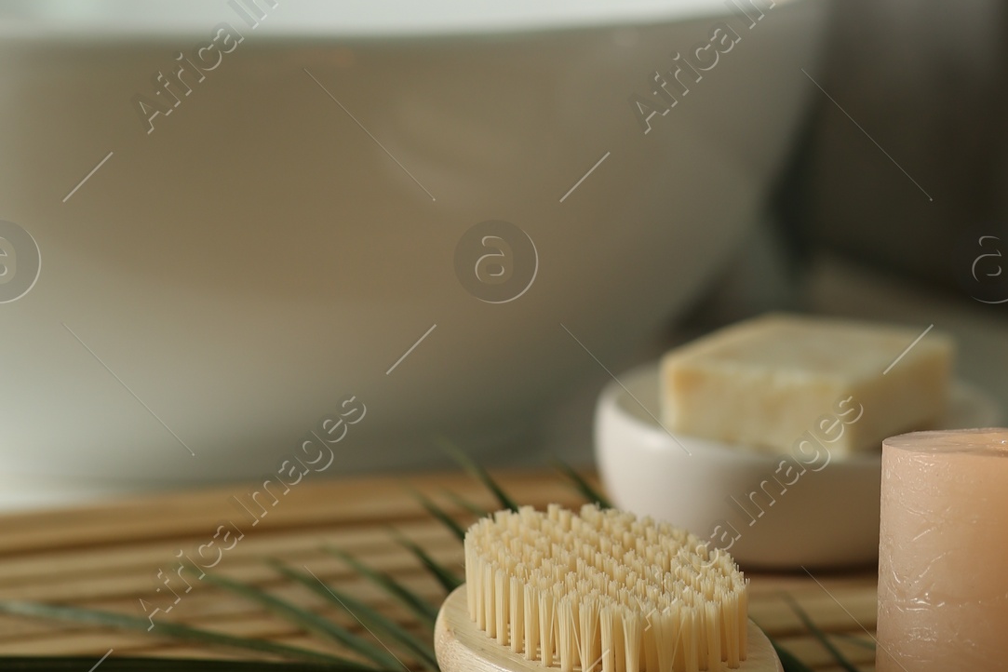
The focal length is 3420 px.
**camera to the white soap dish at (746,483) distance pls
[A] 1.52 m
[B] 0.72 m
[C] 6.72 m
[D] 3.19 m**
[B]

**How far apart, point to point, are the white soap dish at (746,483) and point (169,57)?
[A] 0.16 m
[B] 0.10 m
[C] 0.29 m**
[A]

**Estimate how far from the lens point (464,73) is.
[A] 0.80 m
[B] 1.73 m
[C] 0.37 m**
[A]

